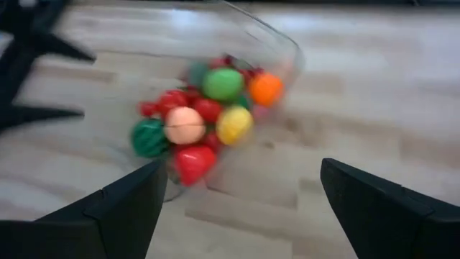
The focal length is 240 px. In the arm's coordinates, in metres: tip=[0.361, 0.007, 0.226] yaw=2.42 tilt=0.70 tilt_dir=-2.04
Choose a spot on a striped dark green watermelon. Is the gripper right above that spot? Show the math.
Striped dark green watermelon: at (149, 141)
Where the gripper would land: (271, 193)
Offset right in the picture ≈ -0.164 m
Offset up in the picture ≈ 0.069 m
Picture right, in the arm's axes = (cos(yaw), sin(yaw)) = (cos(2.42), sin(2.42)) = (-0.751, 0.661)
Picture up, in the arm's axes = (-sin(yaw), cos(yaw)) = (-0.661, -0.751)
Move = offset right * picture right + offset up * picture up = -0.164 * (-0.751, 0.661) + 0.069 * (-0.661, -0.751) = (0.078, -0.160) m
New position = tip + move = (0.361, 0.007) + (0.078, -0.160) = (0.439, -0.153) m
Length of the move = sqrt(0.078^2 + (-0.160)^2) = 0.178 m
Lined up (within 0.02 m)? 0.178 >= 0.02, so no
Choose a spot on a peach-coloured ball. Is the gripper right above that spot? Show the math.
Peach-coloured ball: at (184, 124)
Where the gripper would land: (271, 193)
Offset right in the picture ≈ -0.105 m
Offset up in the picture ≈ 0.083 m
Picture right, in the arm's axes = (cos(yaw), sin(yaw)) = (cos(2.42), sin(2.42)) = (-0.751, 0.661)
Picture up, in the arm's axes = (-sin(yaw), cos(yaw)) = (-0.661, -0.751)
Move = offset right * picture right + offset up * picture up = -0.105 * (-0.751, 0.661) + 0.083 * (-0.661, -0.751) = (0.024, -0.132) m
New position = tip + move = (0.361, 0.007) + (0.024, -0.132) = (0.385, -0.125) m
Length of the move = sqrt(0.024^2 + (-0.132)^2) = 0.134 m
Lined up (within 0.02 m)? 0.134 >= 0.02, so no
